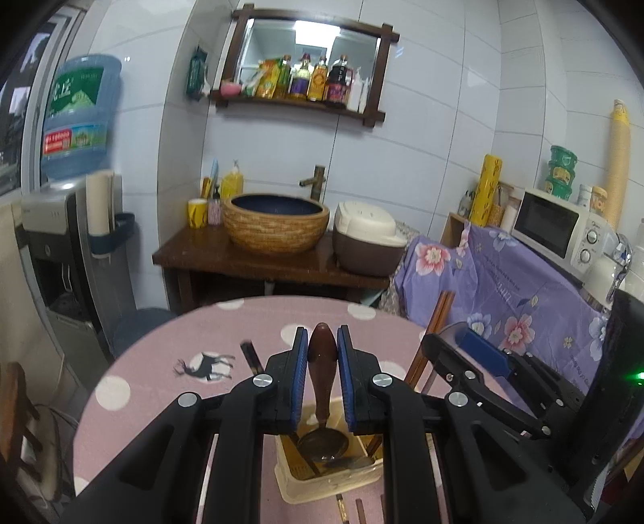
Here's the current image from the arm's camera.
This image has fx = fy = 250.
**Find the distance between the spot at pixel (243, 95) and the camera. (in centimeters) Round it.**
~79 cm

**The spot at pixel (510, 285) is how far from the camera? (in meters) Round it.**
~0.76 m

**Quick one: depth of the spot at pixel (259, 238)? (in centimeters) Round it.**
~73 cm

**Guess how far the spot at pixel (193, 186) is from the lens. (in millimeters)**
~934 mm

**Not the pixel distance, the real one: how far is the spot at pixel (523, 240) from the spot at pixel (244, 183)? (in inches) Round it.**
~50 in

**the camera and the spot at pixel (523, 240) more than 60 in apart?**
nope

